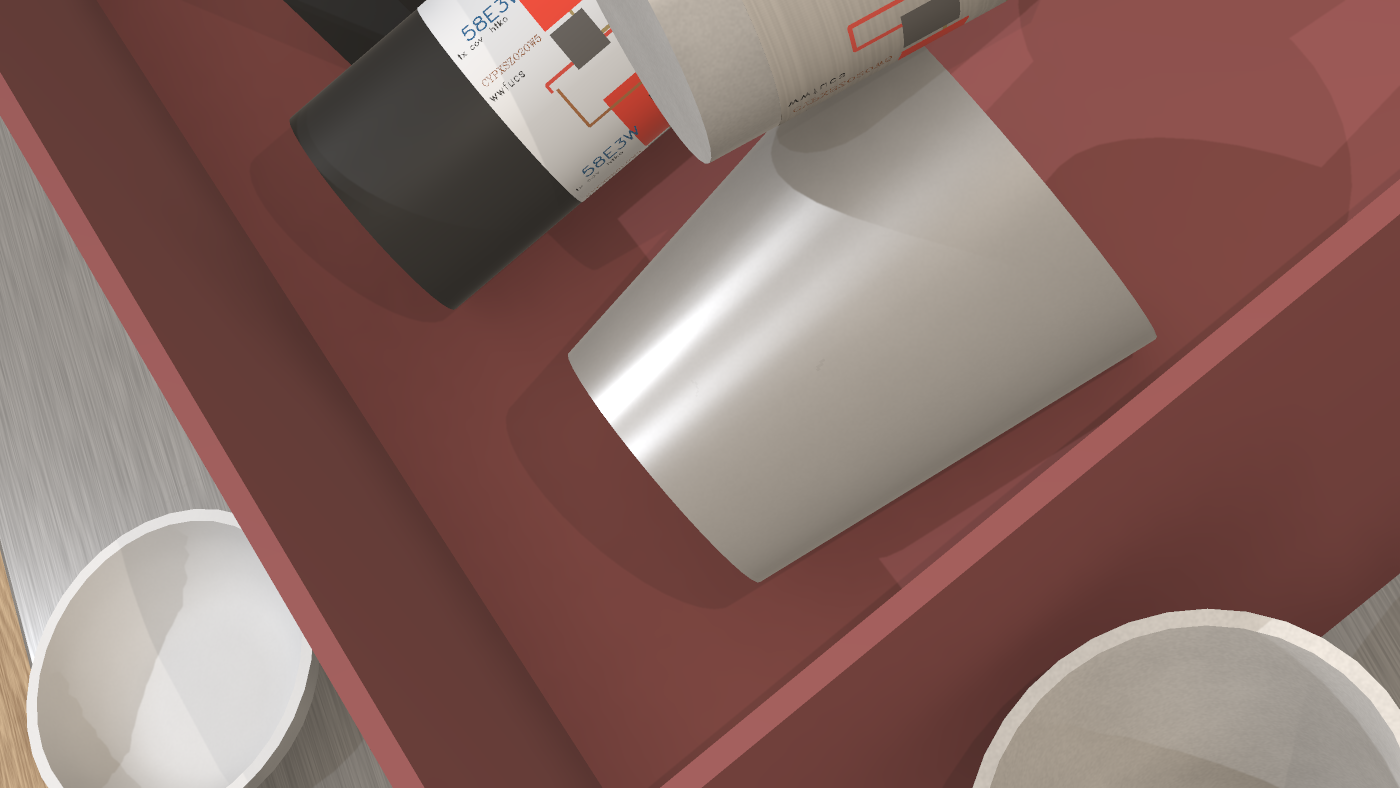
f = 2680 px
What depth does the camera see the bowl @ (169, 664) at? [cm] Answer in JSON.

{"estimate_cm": 64.9}

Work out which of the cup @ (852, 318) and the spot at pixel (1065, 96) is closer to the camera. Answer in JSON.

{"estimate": "cup @ (852, 318)"}

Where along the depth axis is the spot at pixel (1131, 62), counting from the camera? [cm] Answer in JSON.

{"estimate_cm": 60.5}

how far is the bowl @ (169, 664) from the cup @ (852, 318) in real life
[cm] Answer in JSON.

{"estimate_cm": 22.0}

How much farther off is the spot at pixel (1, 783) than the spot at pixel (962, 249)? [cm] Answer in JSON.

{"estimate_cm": 104.4}

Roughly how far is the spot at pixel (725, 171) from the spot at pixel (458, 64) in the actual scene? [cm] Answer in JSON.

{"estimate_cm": 7.2}

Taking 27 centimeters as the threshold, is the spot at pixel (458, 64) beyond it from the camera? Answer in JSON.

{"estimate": true}

